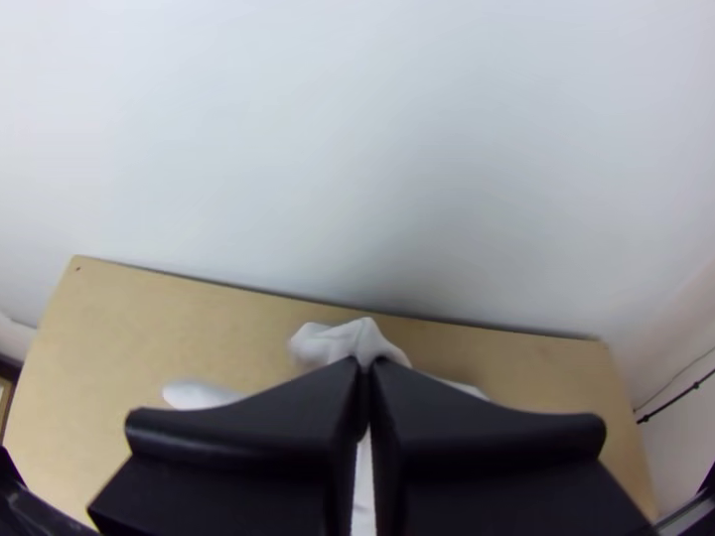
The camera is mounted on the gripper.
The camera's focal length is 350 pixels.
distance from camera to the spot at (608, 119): 0.330 m
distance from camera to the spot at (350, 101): 0.324 m
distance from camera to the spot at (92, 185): 0.346 m
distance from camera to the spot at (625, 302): 0.694 m
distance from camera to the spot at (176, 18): 0.226 m
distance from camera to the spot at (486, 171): 0.402 m
